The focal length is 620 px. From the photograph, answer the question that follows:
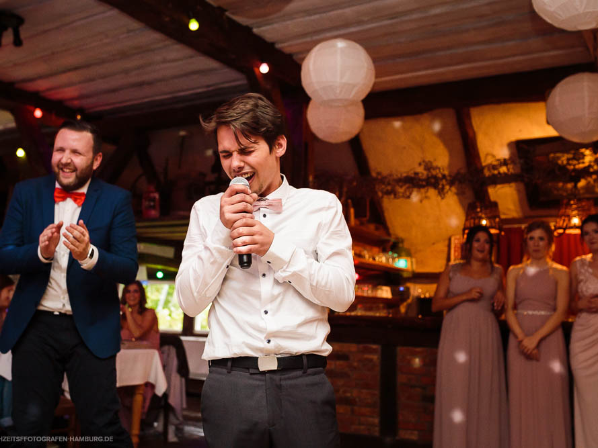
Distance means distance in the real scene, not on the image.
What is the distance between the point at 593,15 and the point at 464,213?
19.2 feet

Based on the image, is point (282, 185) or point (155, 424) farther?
point (155, 424)

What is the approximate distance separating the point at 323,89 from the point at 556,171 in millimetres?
2988

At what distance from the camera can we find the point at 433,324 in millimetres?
5269

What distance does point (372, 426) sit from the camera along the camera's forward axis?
5.35 meters

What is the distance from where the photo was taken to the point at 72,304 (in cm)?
240

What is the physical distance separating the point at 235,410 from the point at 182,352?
502cm

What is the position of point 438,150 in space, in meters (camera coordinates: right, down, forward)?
(1.85, -0.98, 8.17)

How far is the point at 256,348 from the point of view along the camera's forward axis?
5.08 feet

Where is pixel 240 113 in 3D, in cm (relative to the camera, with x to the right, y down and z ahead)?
(-15, -29, 159)

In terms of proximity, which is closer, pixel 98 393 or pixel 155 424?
pixel 98 393

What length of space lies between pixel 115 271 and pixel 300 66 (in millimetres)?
3777

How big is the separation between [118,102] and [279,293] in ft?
19.5

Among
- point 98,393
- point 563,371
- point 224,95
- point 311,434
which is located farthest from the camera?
point 224,95

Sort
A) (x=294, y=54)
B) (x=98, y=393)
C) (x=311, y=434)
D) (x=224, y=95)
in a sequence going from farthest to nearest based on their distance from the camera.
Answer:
(x=224, y=95) > (x=294, y=54) > (x=98, y=393) > (x=311, y=434)

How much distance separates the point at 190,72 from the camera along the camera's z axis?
597 cm

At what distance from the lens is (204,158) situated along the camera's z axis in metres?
8.29

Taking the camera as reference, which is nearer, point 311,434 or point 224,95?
point 311,434

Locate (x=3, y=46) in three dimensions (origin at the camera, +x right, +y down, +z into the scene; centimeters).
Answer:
(-256, -155, 533)

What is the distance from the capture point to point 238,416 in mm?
1502

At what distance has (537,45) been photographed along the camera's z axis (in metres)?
5.04

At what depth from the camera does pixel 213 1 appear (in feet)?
14.8

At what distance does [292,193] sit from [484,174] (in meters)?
4.56
